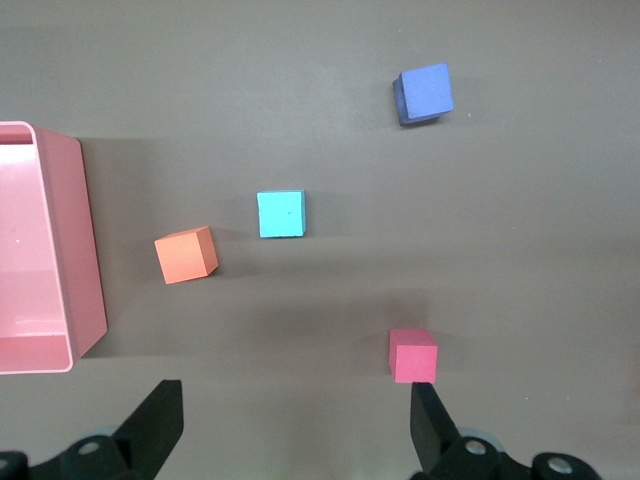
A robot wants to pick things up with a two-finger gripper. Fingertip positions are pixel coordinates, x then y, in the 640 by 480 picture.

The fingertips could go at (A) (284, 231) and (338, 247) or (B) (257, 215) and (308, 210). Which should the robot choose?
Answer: B

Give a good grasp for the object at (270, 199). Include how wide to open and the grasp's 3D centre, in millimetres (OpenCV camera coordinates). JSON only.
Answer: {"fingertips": [[255, 213], [309, 211]], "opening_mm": 76, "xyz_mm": [-56, -45, 542]}

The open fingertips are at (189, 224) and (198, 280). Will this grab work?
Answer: Yes

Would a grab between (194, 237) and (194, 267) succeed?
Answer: No

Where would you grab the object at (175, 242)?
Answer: [[185, 224], [191, 283]]

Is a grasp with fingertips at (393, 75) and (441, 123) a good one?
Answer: Yes

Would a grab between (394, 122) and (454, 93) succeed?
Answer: Yes

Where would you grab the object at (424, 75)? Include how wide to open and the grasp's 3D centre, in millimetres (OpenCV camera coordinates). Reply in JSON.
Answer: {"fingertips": [[407, 66], [435, 124]], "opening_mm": 84, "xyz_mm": [131, -197, 512]}

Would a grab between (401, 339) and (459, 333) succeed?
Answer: No

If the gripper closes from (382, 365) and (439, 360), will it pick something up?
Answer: Yes

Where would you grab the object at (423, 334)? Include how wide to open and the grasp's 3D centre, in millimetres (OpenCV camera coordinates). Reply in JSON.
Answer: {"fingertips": [[382, 353], [439, 355]], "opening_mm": 86, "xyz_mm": [133, 165, 581]}

